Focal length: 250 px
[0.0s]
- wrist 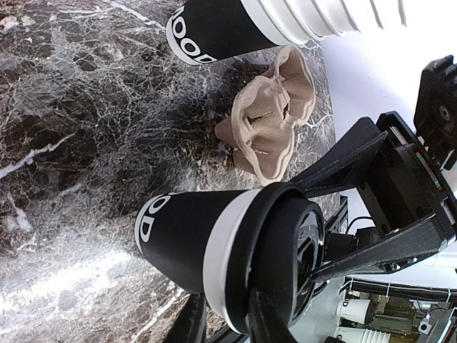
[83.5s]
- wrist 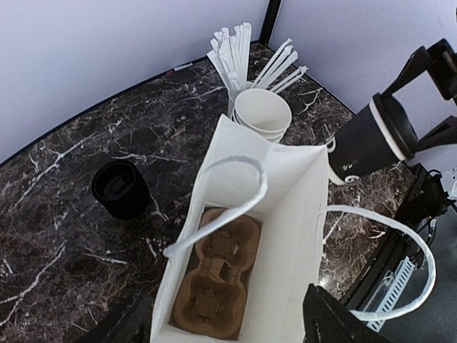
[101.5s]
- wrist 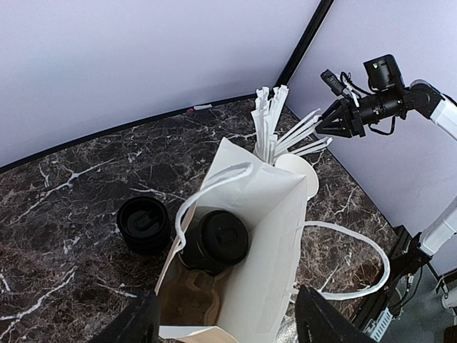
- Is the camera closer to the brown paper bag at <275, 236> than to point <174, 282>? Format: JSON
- {"estimate": true}
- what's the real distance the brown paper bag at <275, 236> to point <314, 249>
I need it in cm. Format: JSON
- {"estimate_cm": 32.0}
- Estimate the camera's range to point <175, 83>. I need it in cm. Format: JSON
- {"estimate_cm": 62.7}
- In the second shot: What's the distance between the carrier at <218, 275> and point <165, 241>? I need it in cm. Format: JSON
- {"estimate_cm": 12.0}
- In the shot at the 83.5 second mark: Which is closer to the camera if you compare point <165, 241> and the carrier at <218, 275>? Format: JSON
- {"estimate": "carrier at <218, 275>"}
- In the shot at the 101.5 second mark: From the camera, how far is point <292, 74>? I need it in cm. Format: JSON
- {"estimate_cm": 89.6}
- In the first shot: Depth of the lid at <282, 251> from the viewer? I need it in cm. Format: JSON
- {"estimate_cm": 9.7}
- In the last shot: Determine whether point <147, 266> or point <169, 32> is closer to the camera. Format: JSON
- {"estimate": "point <147, 266>"}
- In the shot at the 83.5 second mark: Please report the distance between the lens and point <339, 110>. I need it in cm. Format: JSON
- {"estimate_cm": 67.7}
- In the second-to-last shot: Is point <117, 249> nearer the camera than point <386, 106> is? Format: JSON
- {"estimate": false}
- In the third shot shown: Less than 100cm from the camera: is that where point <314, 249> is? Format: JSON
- {"estimate": true}
